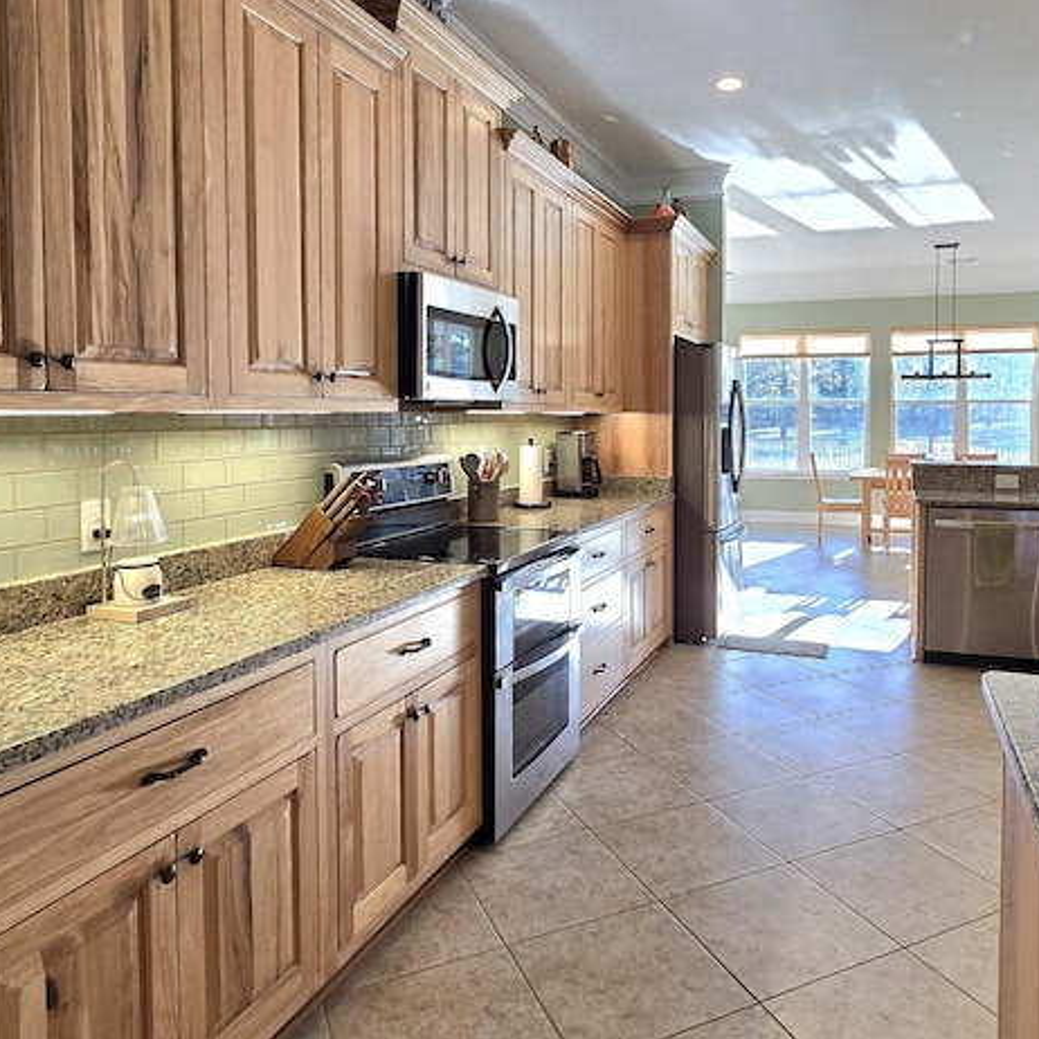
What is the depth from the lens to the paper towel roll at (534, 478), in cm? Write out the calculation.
Opposite edges: (532, 441), (532, 508)
Physical span parallel to the image plane ≈ 33.0 cm
Apparent span = 508 − 441 = 67 px
Focal length ≈ 830 px
Depth = focal length × physical span / apparent span = 830 × 33.0 / 67 = 408.8 cm
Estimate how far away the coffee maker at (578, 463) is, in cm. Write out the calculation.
Opposite edges: (578, 429), (578, 497)
Physical span parallel to the image plane ≈ 36.2 cm
Apparent span = 497 − 429 = 68 px
Depth = focal length × physical span / apparent span = 830 × 36.2 / 68 = 441.9 cm
